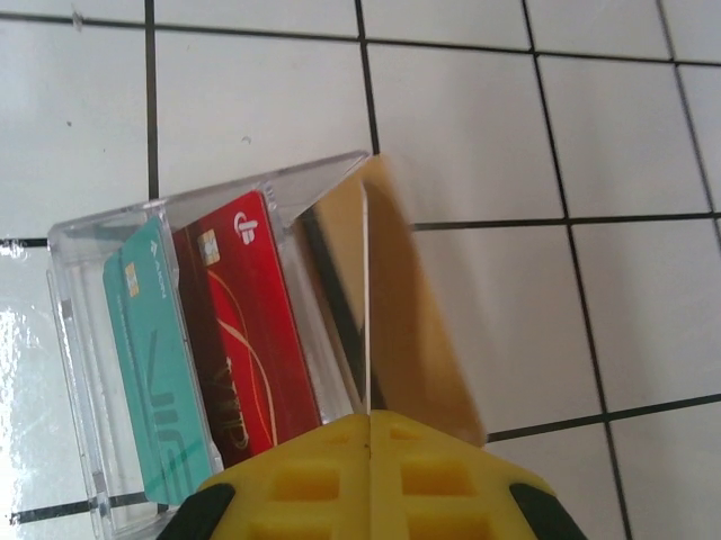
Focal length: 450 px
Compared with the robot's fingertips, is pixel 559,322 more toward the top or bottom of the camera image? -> top
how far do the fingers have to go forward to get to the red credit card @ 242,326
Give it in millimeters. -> 48 millimeters
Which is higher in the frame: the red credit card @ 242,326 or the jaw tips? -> the red credit card @ 242,326
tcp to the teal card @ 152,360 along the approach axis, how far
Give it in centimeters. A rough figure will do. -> 5 centimeters
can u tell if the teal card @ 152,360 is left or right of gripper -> left
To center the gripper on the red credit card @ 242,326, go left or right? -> left
